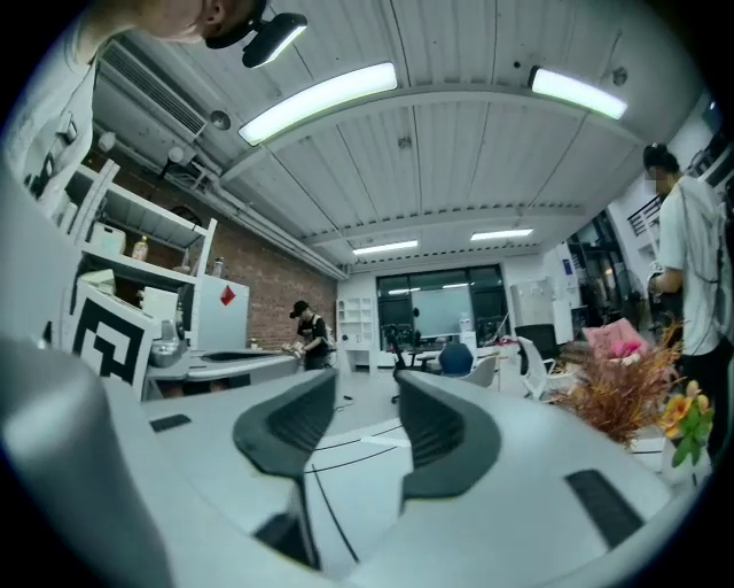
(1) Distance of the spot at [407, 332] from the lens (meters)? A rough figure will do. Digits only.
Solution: 4.27
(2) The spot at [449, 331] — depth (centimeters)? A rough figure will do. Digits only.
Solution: 401
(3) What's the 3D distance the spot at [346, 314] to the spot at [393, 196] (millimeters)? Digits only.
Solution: 3031
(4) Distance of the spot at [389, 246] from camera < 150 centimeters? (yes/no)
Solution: No.
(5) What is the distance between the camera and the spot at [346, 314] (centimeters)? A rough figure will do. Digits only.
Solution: 441
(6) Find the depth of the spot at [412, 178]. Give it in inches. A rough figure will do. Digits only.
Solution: 76
